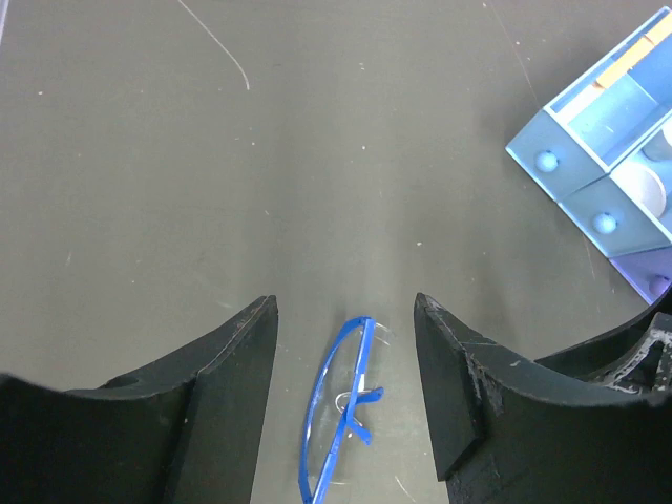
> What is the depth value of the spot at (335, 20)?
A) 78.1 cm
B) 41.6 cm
B) 41.6 cm
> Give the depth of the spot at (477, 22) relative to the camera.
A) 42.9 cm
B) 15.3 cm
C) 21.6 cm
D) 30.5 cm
A) 42.9 cm
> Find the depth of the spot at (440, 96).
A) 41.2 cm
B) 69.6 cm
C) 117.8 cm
A) 41.2 cm
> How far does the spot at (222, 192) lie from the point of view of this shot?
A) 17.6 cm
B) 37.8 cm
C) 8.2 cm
B) 37.8 cm
